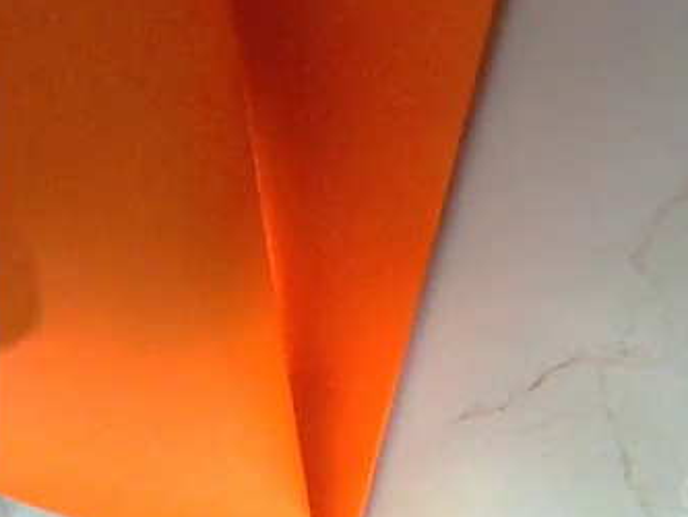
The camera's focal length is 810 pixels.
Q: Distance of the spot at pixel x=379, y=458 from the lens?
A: Somewhere near 18.7 cm.
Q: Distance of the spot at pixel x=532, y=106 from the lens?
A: Somewhere near 13.0 cm.
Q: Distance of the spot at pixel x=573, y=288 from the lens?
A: Somewhere near 13.3 cm.
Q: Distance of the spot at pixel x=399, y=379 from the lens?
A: Somewhere near 17.3 cm.
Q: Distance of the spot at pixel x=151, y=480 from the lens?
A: Somewhere near 15.9 cm.
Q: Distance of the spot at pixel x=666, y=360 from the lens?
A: Somewhere near 12.4 cm.
